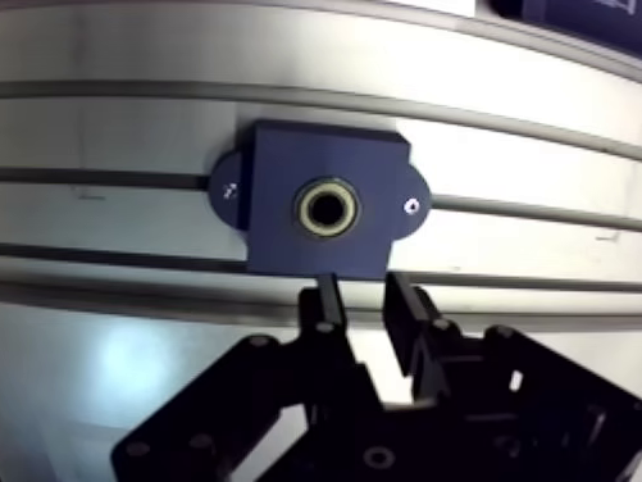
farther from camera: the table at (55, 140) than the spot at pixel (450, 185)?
No

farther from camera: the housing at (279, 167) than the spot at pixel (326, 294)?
Yes

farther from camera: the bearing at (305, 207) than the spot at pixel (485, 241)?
No

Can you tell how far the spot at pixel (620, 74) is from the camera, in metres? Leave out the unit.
0.251

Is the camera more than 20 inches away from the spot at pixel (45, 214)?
No

